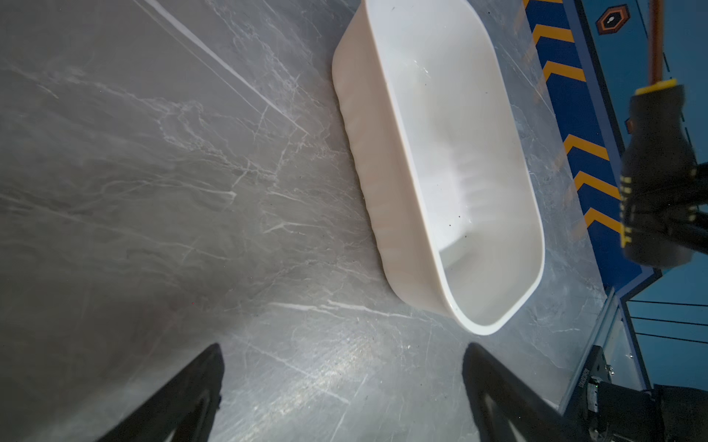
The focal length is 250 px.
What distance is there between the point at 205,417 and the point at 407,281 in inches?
5.05

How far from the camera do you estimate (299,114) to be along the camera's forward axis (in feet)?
0.60

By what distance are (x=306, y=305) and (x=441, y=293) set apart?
0.09m

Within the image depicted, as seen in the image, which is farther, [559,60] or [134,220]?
[559,60]

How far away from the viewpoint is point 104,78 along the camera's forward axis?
12.6cm

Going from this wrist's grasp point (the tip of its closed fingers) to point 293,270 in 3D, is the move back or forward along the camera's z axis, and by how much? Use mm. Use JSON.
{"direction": "forward", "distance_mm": 67}

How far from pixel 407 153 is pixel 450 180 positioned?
14.6 centimetres

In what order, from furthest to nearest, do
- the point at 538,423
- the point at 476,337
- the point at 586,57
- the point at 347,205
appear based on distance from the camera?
the point at 586,57 → the point at 476,337 → the point at 347,205 → the point at 538,423

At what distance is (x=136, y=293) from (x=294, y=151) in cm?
11.5

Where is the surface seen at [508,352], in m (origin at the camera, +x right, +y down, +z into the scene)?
(0.181, 0.144, 0.282)

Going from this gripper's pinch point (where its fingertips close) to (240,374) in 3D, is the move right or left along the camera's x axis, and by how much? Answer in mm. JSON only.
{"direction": "left", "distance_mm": 61}

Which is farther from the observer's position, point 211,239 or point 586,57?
point 586,57

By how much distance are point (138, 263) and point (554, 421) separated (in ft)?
0.55

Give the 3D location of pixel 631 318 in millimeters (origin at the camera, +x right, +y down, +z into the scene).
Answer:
(591, 199, 518)

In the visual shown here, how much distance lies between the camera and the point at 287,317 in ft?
0.51

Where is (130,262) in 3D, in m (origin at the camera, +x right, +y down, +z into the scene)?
(-0.107, 0.021, 0.120)

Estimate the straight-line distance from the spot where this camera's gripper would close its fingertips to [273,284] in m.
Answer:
0.08

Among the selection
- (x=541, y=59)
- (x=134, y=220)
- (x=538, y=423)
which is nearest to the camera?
(x=538, y=423)

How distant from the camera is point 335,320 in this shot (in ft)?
0.57

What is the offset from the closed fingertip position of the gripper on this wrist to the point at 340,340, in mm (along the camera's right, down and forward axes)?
(-6, 30, 78)

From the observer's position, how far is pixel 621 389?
0.36m

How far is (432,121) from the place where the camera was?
267 mm

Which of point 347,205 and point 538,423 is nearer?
point 538,423

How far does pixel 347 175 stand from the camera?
0.649 ft

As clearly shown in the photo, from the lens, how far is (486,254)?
0.27m

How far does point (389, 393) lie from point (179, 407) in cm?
16.1

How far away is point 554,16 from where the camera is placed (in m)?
0.56
